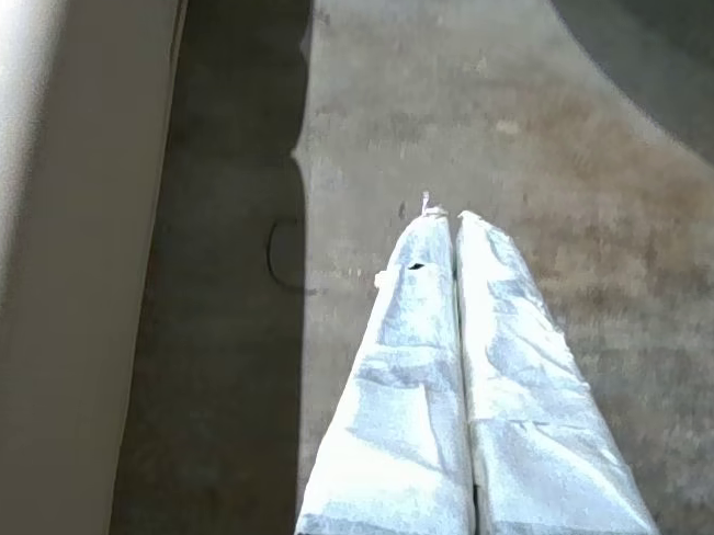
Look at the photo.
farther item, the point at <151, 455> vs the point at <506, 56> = The point at <506, 56>.
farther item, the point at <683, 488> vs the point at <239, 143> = The point at <239, 143>.
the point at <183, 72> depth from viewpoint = 85 cm.
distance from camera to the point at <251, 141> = 82 cm.
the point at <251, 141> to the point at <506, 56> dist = 34 cm.
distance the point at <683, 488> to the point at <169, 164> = 64 cm.
